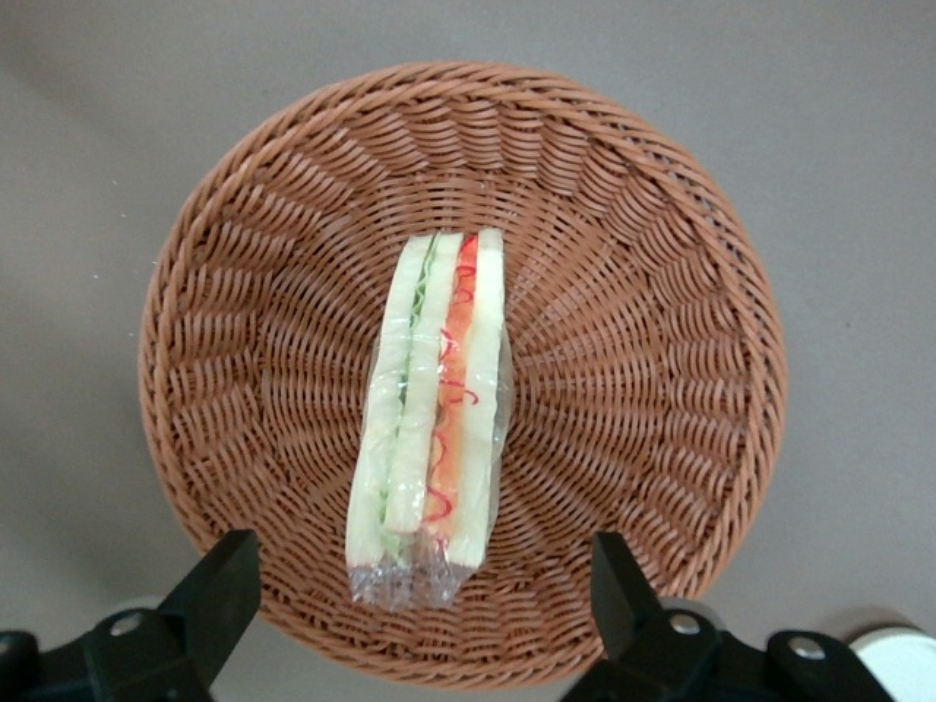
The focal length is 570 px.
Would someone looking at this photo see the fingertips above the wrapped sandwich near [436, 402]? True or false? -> false
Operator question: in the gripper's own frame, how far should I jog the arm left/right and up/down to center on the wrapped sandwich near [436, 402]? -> left by 1 mm, up by 27 mm
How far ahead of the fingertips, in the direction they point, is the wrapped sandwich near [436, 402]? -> ~56 mm
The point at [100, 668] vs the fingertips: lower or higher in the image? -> lower
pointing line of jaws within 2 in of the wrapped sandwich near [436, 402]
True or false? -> true
